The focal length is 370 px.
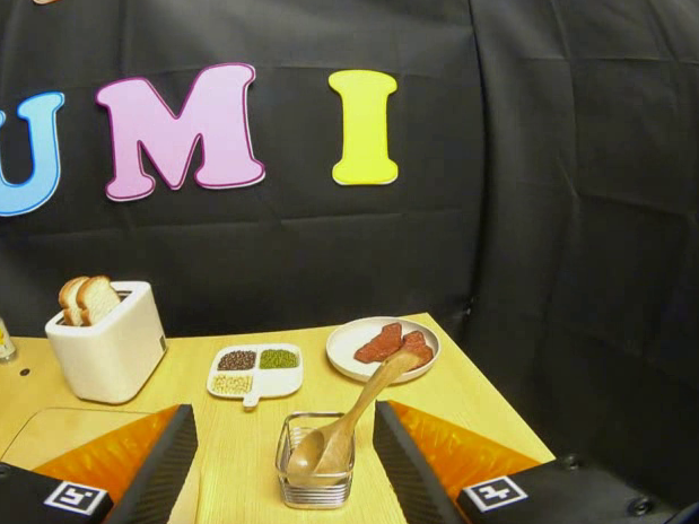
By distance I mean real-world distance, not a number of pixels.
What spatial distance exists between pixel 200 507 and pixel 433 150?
0.96 meters

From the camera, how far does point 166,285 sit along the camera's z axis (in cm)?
72.5

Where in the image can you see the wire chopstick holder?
(314,466)

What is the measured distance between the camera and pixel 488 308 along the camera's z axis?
99.8cm

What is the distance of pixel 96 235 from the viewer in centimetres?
63.5

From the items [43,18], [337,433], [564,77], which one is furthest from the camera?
[564,77]

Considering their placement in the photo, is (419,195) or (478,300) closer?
(419,195)

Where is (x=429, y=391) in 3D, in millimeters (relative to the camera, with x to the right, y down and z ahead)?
(132, 226, 524)

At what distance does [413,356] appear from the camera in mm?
339

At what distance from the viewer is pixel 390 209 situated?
0.88 m

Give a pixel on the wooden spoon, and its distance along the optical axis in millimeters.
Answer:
(349,416), 331 millimeters

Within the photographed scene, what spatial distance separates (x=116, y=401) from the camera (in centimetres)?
45.0

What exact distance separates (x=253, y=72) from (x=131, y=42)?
0.29 m

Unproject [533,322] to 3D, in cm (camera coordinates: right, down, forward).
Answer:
(51.9, 19.0, 90.3)

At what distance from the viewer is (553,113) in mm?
782

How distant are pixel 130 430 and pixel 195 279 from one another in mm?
689

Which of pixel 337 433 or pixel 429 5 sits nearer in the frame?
pixel 337 433

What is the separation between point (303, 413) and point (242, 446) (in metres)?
0.13

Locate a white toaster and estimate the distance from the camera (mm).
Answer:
(105, 352), 424 mm

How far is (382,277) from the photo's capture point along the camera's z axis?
3.017 ft
